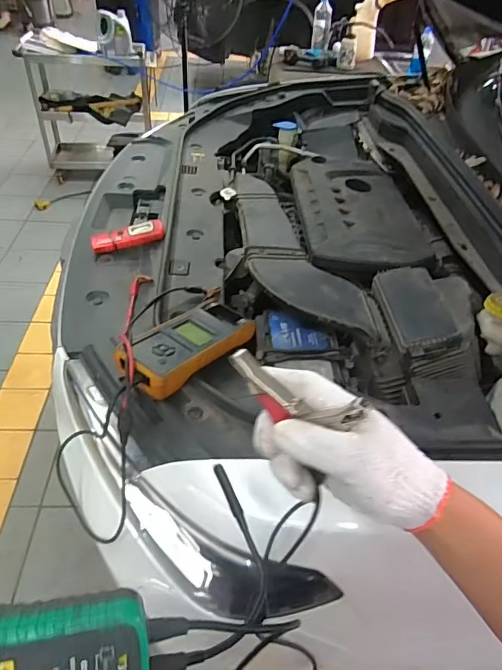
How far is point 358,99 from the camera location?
1793 mm

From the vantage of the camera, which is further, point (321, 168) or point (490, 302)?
point (321, 168)

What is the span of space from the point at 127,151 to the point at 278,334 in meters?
0.910

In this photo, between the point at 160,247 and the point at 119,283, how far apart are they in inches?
5.32

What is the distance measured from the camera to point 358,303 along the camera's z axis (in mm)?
885

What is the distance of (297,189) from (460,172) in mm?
463

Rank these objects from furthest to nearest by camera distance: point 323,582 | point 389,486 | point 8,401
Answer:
1. point 8,401
2. point 323,582
3. point 389,486

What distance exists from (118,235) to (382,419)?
84.4 cm

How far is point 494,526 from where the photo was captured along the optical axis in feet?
1.109

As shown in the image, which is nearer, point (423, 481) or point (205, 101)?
point (423, 481)

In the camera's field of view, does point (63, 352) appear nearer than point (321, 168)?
Yes

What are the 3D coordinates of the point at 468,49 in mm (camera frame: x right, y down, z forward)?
(872, -1142, 1797)

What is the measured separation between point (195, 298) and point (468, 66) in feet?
5.503

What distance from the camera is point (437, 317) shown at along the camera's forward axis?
0.868 m

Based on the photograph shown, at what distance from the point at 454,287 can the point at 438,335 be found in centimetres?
17.6

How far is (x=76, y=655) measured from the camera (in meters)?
0.278

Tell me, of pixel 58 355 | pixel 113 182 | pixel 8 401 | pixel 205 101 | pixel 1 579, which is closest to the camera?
pixel 58 355

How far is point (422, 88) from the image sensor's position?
181.5cm

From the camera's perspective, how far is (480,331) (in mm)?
922

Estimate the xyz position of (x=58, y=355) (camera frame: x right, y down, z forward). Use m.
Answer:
(-0.349, 0.036, 0.817)

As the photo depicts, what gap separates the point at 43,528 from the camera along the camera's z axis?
5.097 feet

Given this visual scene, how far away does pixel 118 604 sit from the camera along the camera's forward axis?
0.294m

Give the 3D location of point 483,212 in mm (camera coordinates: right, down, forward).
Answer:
(554, -291, 1070)
